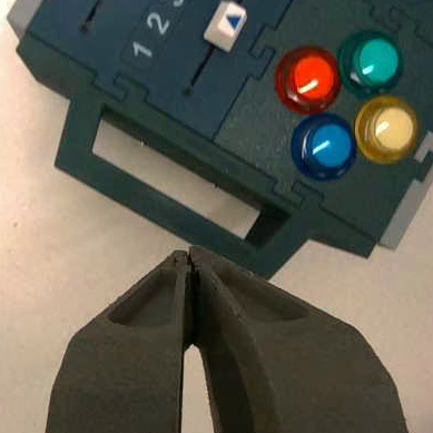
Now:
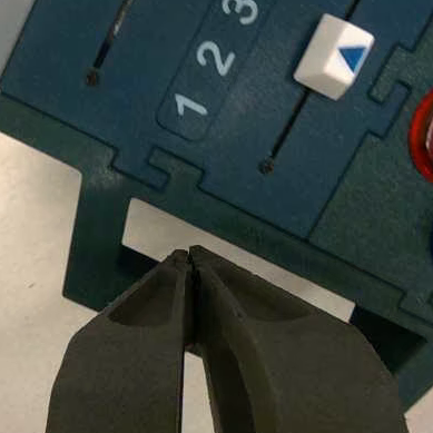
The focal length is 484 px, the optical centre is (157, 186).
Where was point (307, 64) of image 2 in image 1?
[210, 28]
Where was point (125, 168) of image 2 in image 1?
[100, 85]
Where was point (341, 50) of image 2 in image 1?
[227, 17]
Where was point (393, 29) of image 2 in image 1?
[263, 15]
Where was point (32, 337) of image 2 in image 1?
[18, 253]
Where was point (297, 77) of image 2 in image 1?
[205, 36]
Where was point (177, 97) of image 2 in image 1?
[134, 44]
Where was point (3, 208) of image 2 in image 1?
[6, 150]
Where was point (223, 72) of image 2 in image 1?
[162, 32]
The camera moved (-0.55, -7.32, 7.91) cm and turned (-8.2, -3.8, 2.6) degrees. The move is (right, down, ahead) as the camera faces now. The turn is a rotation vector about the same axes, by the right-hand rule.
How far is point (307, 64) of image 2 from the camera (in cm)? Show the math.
Same point in image 1: (210, 28)
Lens distortion: small
With the camera's turn undone = (210, 28) rotated by (8.2, 3.8, -2.6) degrees = (238, -58)
Parallax in y = -58 - 64 = -122 px
Pixels from centre = -58 - 186 = -244 px
Depth = (focal length * move down - pixels from centre * move ahead) / parallax = (484 * (-7.32) - (-244) * 7.91) / (-122) = (-3542.88 - (-1930.04)) / (-122) = -1612.84 / (-122) = 13.2 cm
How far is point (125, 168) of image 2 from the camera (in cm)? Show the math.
Same point in image 1: (100, 85)
Lens distortion: small
With the camera's turn undone = (100, 85) rotated by (8.2, 3.8, -2.6) degrees = (124, 13)
Parallax in y = 13 - 168 = -155 px
Pixels from centre = 13 - 186 = -173 px
Depth = (focal length * move down - pixels from centre * move ahead) / parallax = (484 * (-7.32) - (-173) * 7.91) / (-155) = (-3542.88 - (-1368.43)) / (-155) = -2174.45 / (-155) = 14.0 cm
